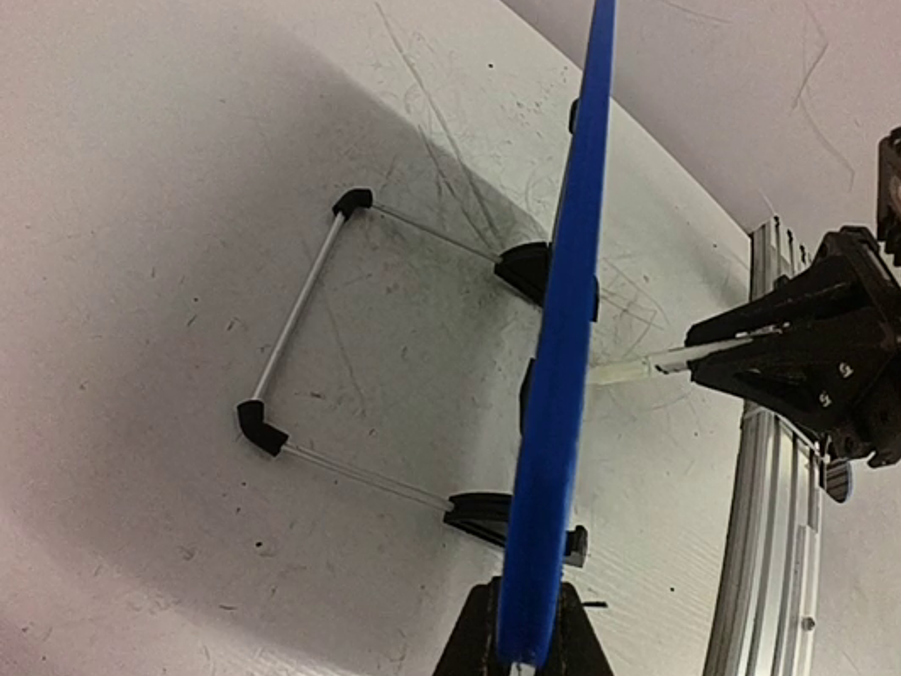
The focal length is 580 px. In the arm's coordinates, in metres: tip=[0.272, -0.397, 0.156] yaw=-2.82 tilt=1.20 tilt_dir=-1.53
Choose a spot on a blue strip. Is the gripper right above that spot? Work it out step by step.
Blue strip: at (532, 553)
Where the gripper would land: (304, 635)
Error right in the picture ≈ -0.025 m, ignoring height (the point only appears right of the landing spot because of the viewpoint)
Error up in the picture ≈ -0.001 m
Picture right, in the arm's axes = (cos(yaw), sin(yaw)) = (cos(-2.82), sin(-2.82)) = (-0.949, -0.316)
Picture up, in the arm's axes = (-sin(yaw), cos(yaw)) = (0.316, -0.949)
Move = error right * picture right + error up * picture up = -0.025 * (-0.949, -0.316) + (-0.001) * (0.316, -0.949) = (0.023, 0.009) m
Target = tip + move = (0.272, -0.397) + (0.023, 0.009) = (0.295, -0.388) m
Distance to move = sqrt(0.023^2 + 0.009^2) = 0.025 m
Lined up (within 0.02 m)? 0.025 >= 0.02, so no
